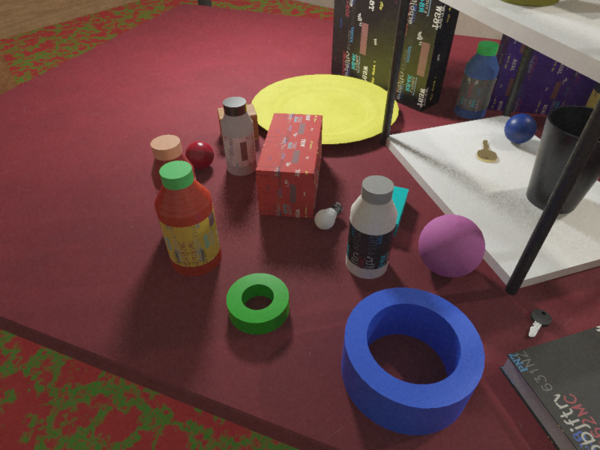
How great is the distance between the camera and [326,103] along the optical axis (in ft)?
2.49

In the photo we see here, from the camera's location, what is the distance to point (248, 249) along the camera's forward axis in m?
0.50

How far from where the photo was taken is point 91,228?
0.53 m

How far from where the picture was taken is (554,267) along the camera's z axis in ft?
1.50

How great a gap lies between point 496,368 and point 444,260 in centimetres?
10.8

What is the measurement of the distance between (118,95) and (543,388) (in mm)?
790

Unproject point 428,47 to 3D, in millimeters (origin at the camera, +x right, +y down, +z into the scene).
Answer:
(202, -279, 673)

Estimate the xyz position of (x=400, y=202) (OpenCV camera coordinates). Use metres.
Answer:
(0.125, -0.028, 0.529)

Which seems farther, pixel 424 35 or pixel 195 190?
pixel 424 35

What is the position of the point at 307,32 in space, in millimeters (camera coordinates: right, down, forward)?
(17, -468, 1043)

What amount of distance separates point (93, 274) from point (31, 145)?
1.076 ft

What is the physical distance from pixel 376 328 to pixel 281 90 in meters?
0.53

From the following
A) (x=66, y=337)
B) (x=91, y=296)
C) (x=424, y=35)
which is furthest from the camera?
(x=424, y=35)

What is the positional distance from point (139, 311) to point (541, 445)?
0.38 meters

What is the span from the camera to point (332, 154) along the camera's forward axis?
2.115ft

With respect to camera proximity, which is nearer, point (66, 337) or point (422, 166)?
point (66, 337)

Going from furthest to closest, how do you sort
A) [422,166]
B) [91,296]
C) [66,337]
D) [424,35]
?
[424,35], [422,166], [91,296], [66,337]

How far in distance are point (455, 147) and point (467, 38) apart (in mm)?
520

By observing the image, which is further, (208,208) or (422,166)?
(422,166)

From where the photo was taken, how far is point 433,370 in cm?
38.5

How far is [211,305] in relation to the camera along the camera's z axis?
43.9 cm

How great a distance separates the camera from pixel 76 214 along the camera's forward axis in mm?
546

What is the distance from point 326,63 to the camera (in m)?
0.90
